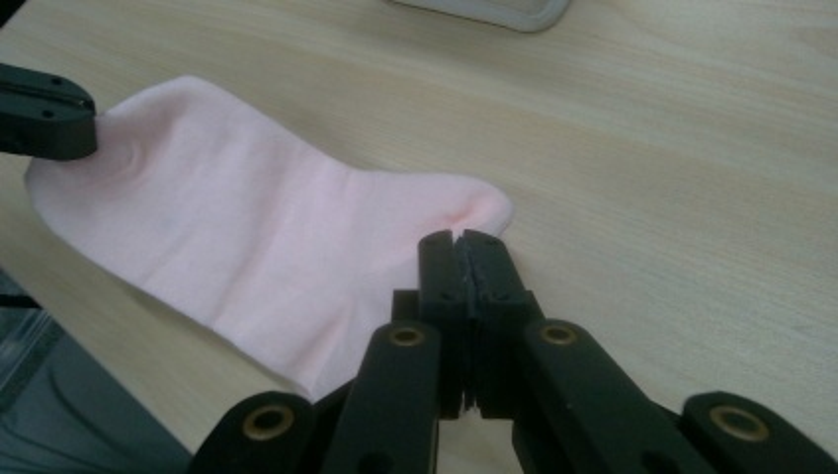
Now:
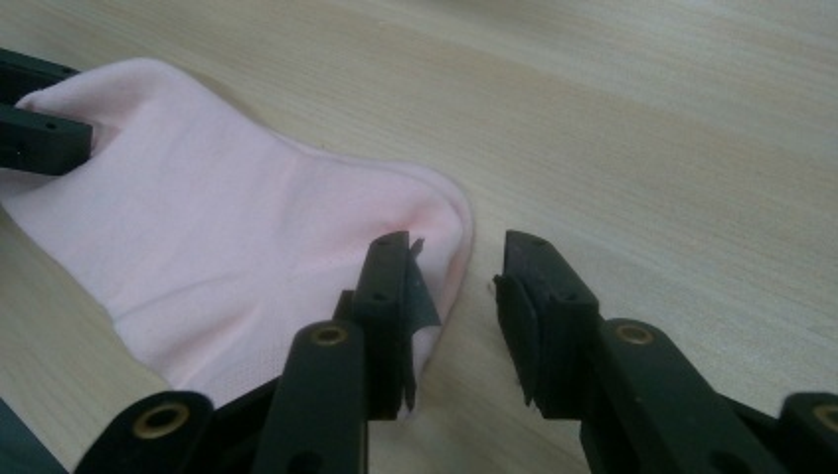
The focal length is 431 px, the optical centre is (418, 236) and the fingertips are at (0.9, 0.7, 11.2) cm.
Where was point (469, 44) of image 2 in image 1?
[498, 99]
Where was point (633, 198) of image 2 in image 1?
[641, 224]
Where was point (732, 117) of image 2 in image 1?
[724, 152]
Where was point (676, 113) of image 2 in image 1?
[676, 151]
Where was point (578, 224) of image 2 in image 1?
[596, 248]
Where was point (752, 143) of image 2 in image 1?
[741, 174]
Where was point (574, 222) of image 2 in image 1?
[593, 246]
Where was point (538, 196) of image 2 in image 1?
[562, 226]
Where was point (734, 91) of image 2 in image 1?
[725, 130]
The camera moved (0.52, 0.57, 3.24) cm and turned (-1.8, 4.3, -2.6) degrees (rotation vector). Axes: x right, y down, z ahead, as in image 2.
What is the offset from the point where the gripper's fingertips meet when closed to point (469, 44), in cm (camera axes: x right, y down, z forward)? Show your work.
In image 1: (498, 99)
Lens distortion: small
Corrected for the turn = (498, 99) rotated by (1.8, -4.3, 2.6) degrees = (472, 89)
Disparity in y = 89 − 44 = 45 px
Pixels from centre = 89 − 236 = -147 px
Depth = (focal length × move down − pixels from centre × move ahead) ÷ disparity = (431 × 0.57 − (-147) × 3.24) ÷ 45 = (245.67 − (-476.28)) ÷ 45 = 721.95 ÷ 45 = 16.0 cm
Right of the camera = (x − centre x) × depth ÷ focal length = (469 − 418) × 16.0 ÷ 431 = 1.9 cm
Down from the camera = (y − centre y) × depth ÷ focal length = (44 − 236) × 16.0 ÷ 431 = -7.1 cm
From the fingertips = (right, down, depth) − fingertips = (1.9, -7.1, 16.0) − (0.9, 0.7, 11.2) = (1.0, -7.8, 4.8) cm
Is that point where the fingertips would close? no
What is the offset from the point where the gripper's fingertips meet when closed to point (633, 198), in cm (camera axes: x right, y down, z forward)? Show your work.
In image 1: (641, 224)
Lens distortion: small
Corrected for the turn = (641, 224) rotated by (1.8, -4.3, 2.6) degrees = (602, 220)
Disparity in x = 602 − 633 = -31 px
Pixels from centre = 602 − 418 = 184 px
Depth = (focal length × move right − pixels from centre × move ahead) ÷ disparity = (431 × 0.52 − 184 × 3.24) ÷ (-31) = (224.12 − 596.16) ÷ (-31) = -372.04 ÷ (-31) = 12.0 cm
Right of the camera = (x − centre x) × depth ÷ focal length = (633 − 418) × 12.0 ÷ 431 = 6.0 cm
Down from the camera = (y − centre y) × depth ÷ focal length = (198 − 236) × 12.0 ÷ 431 = -1.1 cm
From the fingertips = (right, down, depth) − fingertips = (6.0, -1.1, 12.0) − (0.9, 0.7, 11.2) = (5.1, -1.8, 0.8) cm
Is that point where the fingertips would close? no
